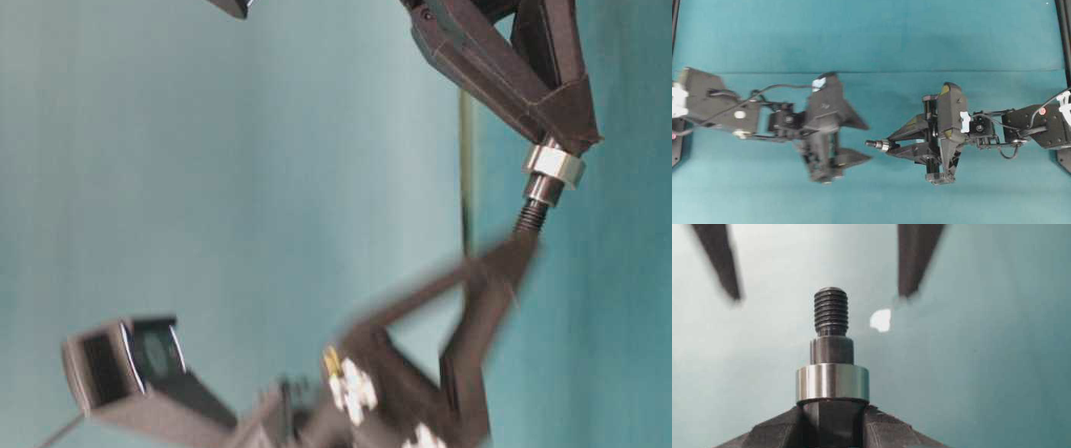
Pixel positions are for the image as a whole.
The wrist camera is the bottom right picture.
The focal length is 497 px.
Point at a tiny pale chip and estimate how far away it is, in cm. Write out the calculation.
Location: (881, 318)
Endpoints: (869, 320), (890, 320)
Span in pixels = 890 - 869 = 21 px
Real span ≈ 1.1 cm
Depth = focal length * real span / span in pixels = 497 * 1.1 / 21 = 26.0 cm
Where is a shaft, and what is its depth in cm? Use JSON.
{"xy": [831, 313], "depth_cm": 16.2}
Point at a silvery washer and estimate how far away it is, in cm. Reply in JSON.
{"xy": [831, 384], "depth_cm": 15.5}
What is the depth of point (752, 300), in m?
0.294
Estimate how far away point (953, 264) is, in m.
0.281
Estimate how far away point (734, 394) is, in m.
0.262
